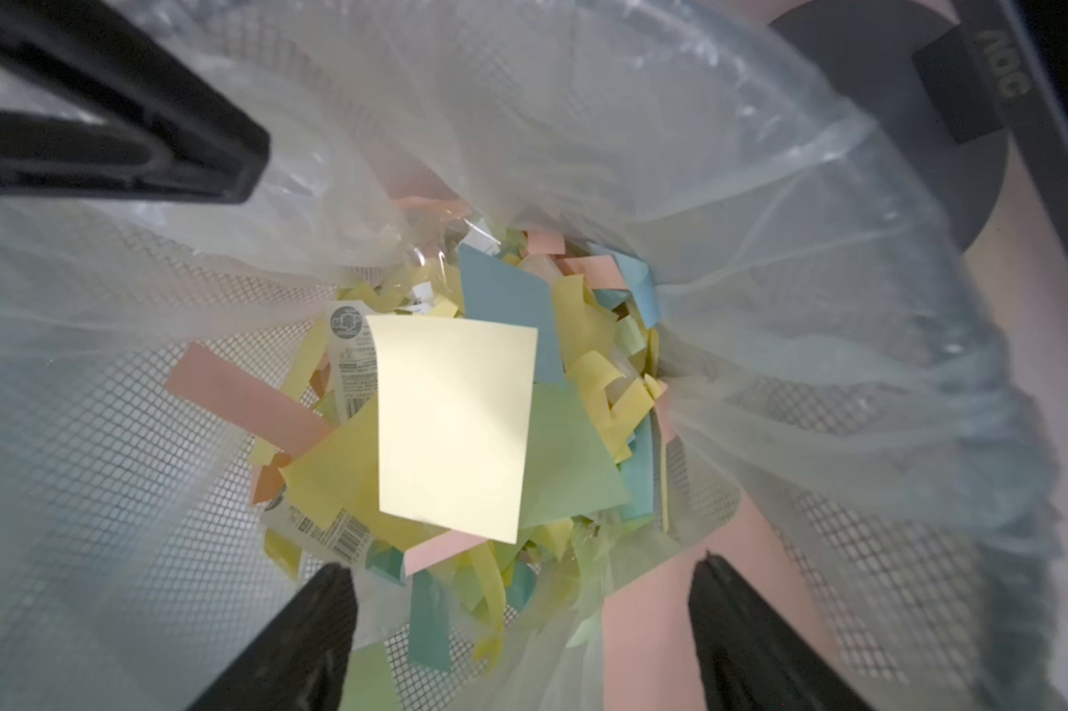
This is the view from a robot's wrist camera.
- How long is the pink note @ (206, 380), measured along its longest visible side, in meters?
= 0.056
